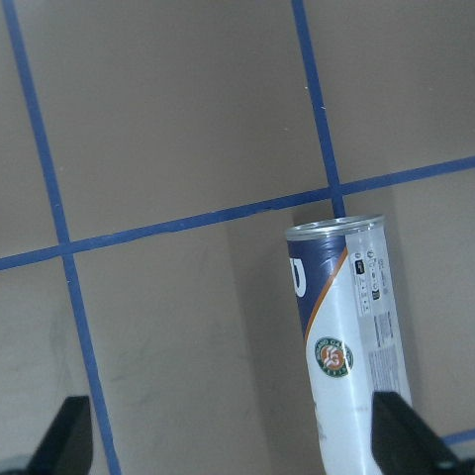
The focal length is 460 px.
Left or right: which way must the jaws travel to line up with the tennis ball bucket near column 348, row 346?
right
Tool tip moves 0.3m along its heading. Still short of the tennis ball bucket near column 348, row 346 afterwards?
No.
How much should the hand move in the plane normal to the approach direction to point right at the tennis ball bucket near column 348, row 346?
Right by 0.098m, down by 0.038m.
